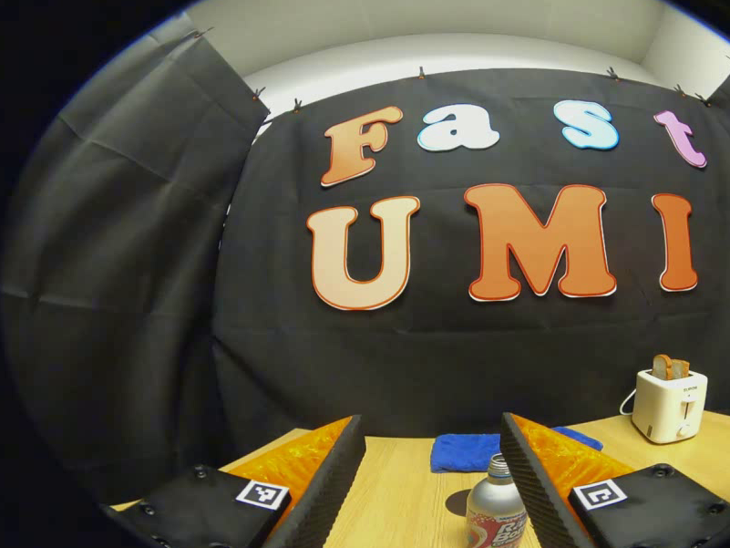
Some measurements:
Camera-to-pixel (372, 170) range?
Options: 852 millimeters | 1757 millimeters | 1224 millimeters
852 millimeters
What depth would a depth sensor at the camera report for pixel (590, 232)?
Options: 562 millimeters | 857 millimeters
562 millimeters
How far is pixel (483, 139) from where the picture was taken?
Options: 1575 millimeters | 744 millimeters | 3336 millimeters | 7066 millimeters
744 millimeters
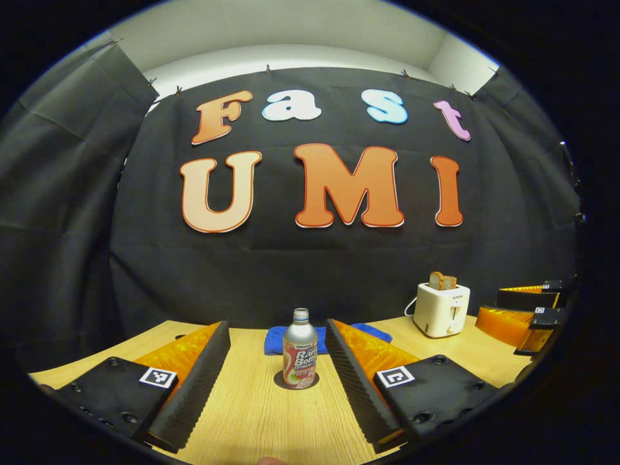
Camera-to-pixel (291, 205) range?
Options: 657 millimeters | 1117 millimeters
657 millimeters
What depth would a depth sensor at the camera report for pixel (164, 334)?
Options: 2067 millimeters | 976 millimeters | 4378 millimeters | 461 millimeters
461 millimeters
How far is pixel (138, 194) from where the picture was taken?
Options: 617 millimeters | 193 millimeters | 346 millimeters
617 millimeters
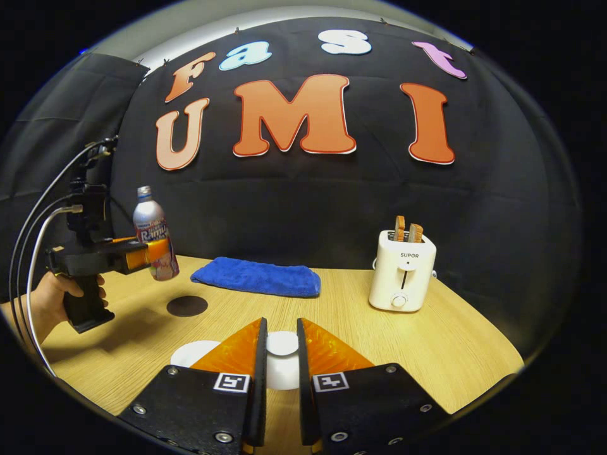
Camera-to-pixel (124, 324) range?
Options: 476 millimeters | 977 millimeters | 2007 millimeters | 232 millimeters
232 millimeters
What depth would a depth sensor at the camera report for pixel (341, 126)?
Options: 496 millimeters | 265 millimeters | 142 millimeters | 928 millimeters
496 millimeters
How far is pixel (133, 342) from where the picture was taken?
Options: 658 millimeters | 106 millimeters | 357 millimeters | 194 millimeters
194 millimeters
